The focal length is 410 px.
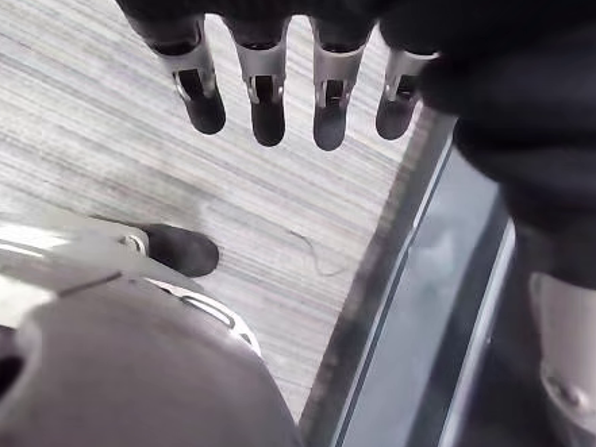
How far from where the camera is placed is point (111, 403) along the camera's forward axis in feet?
0.349

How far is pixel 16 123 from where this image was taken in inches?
20.91

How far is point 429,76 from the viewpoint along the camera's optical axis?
2.73 inches

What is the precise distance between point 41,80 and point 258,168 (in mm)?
292

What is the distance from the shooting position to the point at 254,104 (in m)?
0.172

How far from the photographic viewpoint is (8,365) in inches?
4.29

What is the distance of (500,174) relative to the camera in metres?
0.068

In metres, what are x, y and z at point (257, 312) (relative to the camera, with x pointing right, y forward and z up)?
(-0.058, 0.606, -0.132)

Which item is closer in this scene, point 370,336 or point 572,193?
point 572,193

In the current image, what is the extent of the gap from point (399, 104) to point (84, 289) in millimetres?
139

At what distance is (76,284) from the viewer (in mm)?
165

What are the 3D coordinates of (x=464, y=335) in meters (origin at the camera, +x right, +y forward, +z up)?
(0.227, 0.545, -0.152)

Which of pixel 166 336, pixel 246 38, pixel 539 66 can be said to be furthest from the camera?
pixel 166 336

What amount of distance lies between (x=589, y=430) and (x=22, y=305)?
0.526 ft

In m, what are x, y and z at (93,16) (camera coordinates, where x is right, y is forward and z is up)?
(-0.262, 0.555, 0.266)

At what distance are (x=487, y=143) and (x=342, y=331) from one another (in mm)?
600

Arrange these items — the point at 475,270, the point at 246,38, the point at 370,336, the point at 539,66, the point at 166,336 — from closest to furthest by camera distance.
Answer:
the point at 539,66 < the point at 246,38 < the point at 166,336 < the point at 370,336 < the point at 475,270

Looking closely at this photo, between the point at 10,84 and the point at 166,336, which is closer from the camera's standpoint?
the point at 166,336

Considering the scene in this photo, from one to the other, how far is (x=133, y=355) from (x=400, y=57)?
123 mm

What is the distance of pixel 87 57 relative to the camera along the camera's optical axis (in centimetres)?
55.3

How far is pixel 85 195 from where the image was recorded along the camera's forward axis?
0.551m

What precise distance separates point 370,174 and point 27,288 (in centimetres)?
56.1

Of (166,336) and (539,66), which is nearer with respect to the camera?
(539,66)
